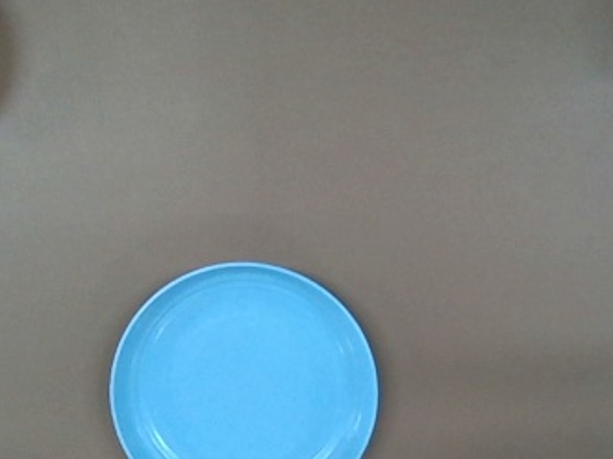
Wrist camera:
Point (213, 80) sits 54.0 centimeters from the camera.
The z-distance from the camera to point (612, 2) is 54.1 centimeters.
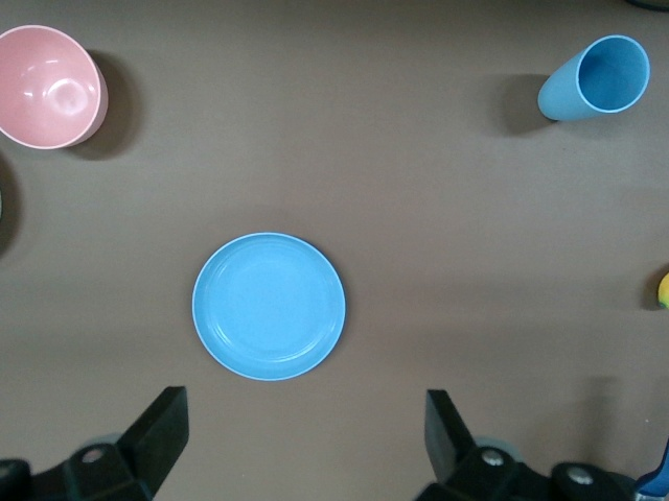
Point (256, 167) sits 52.4 centimeters from the camera.
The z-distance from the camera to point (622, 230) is 54.3 centimeters.
